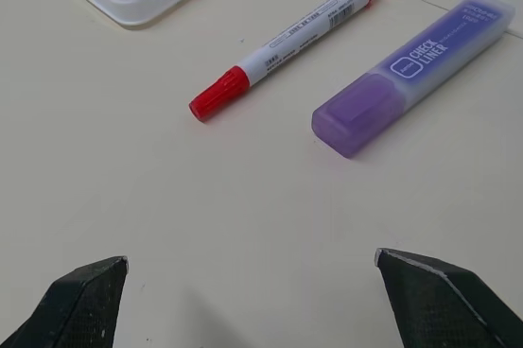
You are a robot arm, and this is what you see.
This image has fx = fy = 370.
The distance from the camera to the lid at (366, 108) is 153 millimetres.
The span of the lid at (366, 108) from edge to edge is 24 millimetres.
